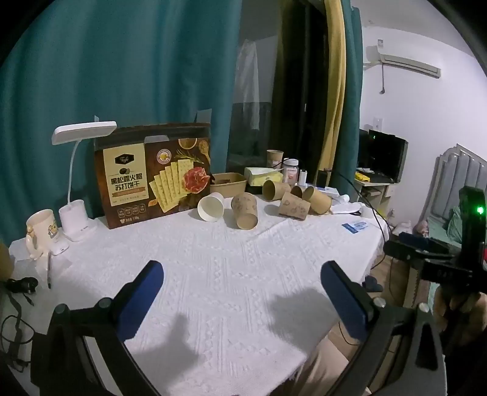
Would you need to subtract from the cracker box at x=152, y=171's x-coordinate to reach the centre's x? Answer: no
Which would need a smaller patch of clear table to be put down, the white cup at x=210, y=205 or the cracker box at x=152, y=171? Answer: the white cup
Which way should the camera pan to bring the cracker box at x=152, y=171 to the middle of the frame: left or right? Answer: left
